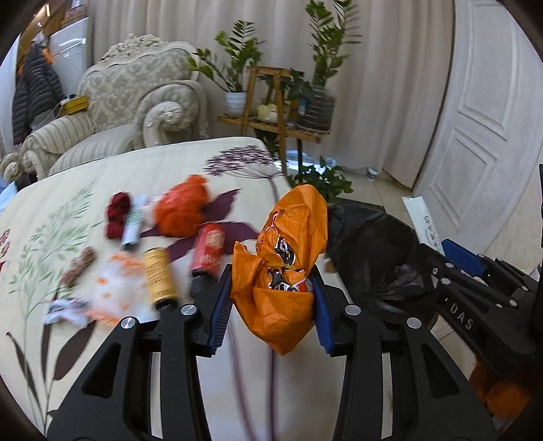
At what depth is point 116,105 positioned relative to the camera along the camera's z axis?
3.461 feet

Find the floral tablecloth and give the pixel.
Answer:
[99, 338]

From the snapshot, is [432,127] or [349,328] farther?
[432,127]

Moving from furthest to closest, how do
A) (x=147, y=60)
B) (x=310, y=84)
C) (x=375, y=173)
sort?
(x=375, y=173) → (x=147, y=60) → (x=310, y=84)

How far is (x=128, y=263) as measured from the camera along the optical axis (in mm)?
159

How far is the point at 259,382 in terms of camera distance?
10.6 centimetres

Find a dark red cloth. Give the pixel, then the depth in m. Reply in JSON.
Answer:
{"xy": [117, 214], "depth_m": 0.191}

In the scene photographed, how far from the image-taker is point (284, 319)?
0.09 metres

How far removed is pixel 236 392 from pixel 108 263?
0.15 m

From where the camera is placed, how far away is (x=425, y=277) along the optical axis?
0.948 feet

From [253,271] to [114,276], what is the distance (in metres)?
0.13

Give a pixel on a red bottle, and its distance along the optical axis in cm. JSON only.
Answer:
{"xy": [207, 253], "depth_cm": 16.2}

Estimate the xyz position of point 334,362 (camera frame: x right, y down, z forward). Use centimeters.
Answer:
(4.4, 10.1, 11.8)

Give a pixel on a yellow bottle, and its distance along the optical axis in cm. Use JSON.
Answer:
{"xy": [160, 276], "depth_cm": 14.1}

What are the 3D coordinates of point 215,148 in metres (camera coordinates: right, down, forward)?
(-0.105, -0.130, 0.363)

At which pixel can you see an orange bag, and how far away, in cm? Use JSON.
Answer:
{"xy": [182, 210], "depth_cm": 18.1}

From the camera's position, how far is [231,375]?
10.9cm

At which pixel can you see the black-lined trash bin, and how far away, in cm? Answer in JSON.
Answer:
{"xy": [373, 251], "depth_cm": 36.7}

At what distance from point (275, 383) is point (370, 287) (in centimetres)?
30.6

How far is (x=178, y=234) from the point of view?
19.5cm

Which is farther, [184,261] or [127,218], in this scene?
[127,218]

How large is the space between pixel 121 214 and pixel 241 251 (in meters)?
0.18

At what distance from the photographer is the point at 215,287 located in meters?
0.09
